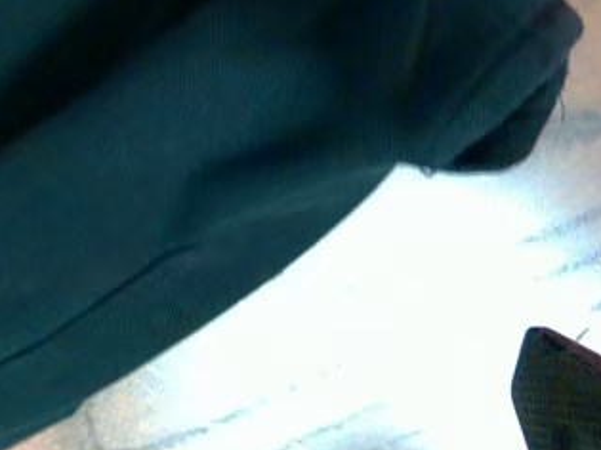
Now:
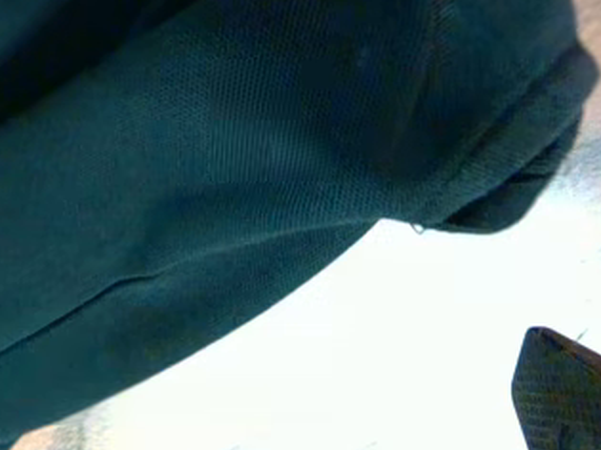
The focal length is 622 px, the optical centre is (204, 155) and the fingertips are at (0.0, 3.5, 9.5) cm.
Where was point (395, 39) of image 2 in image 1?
out of view
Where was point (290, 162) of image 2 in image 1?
[312, 119]
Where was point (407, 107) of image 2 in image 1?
[410, 59]
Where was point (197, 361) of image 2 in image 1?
[229, 319]
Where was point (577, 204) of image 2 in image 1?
[552, 174]
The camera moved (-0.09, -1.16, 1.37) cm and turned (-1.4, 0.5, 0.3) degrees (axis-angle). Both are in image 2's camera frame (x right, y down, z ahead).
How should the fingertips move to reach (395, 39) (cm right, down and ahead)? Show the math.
Same point in image 1: out of view, so can't triangulate
Depth ≈ 13.8 cm
Right of the camera = (x − centre x) × depth / focal length = (395 − 204) × 13.8 / 622 = 4.2 cm
Down from the camera = (y − centre y) × depth / focal length = (39 − 155) × 13.8 / 622 = -2.6 cm
From the fingertips = (right, down, depth) − fingertips = (4.2, -2.6, 13.8) − (0.0, 3.5, 9.5) = (4.2, -6.1, 4.3) cm
Between the fingers? no
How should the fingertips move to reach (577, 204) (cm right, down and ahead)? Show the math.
Same point in image 1: (552, 174)
Lens distortion: small
With the camera's turn undone = (552, 174) rotated by (1.4, -0.5, -0.3) degrees = (545, 157)
Parallax in y = 157 − 204 = -47 px
Pixels from centre = 157 − 155 = 2 px
Depth = (focal length × move down − pixels from centre × move ahead) / parallax = (622 × (-1.16) − 2 × 1.37) / (-47) = (-721.52 − 2.74) / (-47) = -724.26 / (-47) = 15.4 cm
Right of the camera = (x − centre x) × depth / focal length = (577 − 204) × 15.4 / 622 = 9.2 cm
Down from the camera = (y − centre y) × depth / focal length = (204 − 155) × 15.4 / 622 = 1.2 cm
From the fingertips = (right, down, depth) − fingertips = (9.2, 1.2, 15.4) − (0.0, 3.5, 9.5) = (9.2, -2.3, 5.9) cm
Between the fingers? no
